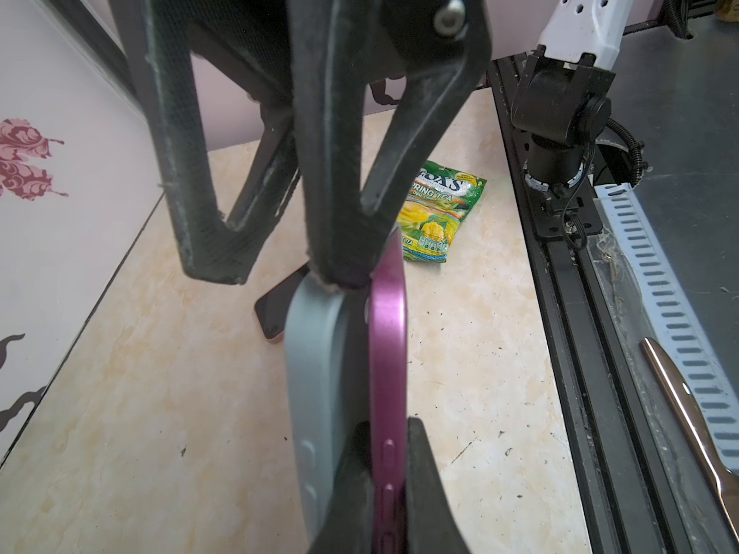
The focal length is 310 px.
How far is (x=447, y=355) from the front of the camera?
33.7 centimetres

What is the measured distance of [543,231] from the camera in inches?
14.24

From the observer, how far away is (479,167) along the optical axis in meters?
0.46

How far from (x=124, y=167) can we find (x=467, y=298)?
755mm

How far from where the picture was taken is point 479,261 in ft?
1.24

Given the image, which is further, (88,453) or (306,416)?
(88,453)

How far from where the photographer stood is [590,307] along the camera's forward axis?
1.044ft

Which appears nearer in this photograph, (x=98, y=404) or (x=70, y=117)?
(x=98, y=404)

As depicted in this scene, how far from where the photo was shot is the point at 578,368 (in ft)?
0.96

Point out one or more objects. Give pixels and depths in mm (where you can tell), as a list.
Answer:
- phone (387,336): 60 mm
- case (315,359)

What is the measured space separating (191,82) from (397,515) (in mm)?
105

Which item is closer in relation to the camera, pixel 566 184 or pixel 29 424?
pixel 566 184

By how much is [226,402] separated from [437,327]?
271mm

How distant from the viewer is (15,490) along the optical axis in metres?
0.43

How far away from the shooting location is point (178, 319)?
0.49 meters

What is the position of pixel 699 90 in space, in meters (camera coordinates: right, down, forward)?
(0.462, -0.243, 0.398)

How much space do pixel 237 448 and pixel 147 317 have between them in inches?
11.14

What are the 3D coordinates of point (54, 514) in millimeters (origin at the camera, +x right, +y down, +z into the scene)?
(-365, 258, 392)
